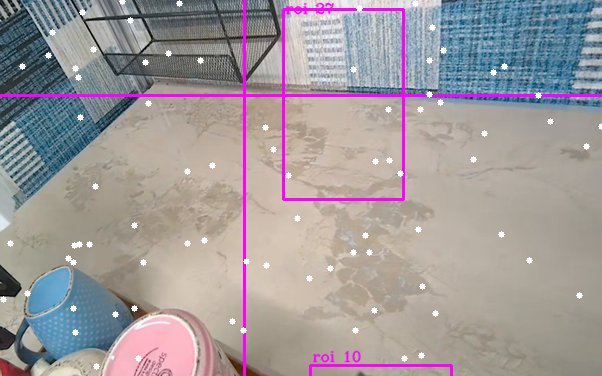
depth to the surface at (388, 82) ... 62 centimeters.
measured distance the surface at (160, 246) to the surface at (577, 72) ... 53 centimeters.
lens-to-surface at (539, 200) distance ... 43 centimeters.
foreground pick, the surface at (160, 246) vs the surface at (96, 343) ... The surface at (96, 343).
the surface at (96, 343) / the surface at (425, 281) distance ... 31 centimeters.
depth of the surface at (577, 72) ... 52 centimeters.
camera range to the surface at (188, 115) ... 69 centimeters.
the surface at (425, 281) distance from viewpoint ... 39 centimeters.
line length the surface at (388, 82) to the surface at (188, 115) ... 35 centimeters.
